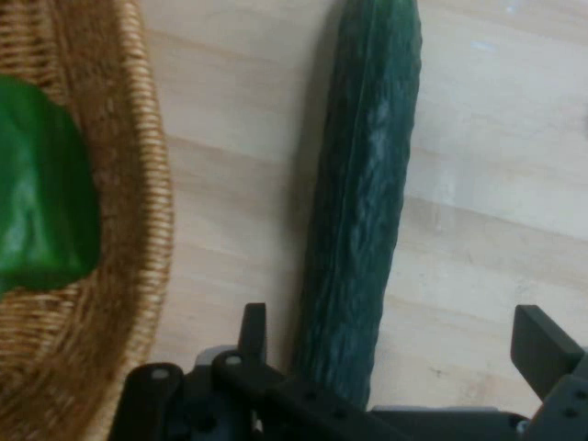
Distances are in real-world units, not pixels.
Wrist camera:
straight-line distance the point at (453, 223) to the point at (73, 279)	0.17 m
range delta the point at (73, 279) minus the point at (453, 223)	-0.05 m
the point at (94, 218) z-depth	0.23 m
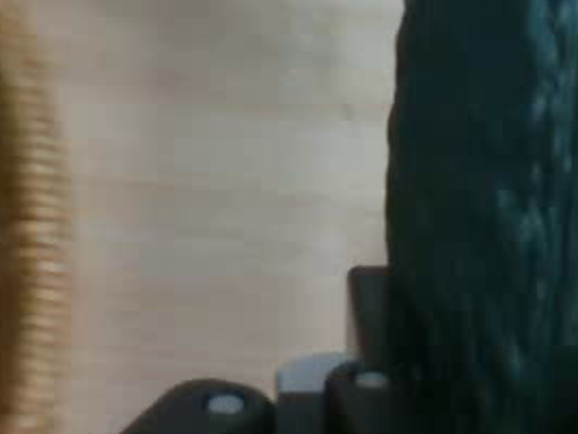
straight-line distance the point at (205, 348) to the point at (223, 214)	0.03 m
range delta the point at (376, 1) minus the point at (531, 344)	0.17 m
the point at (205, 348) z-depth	0.32 m
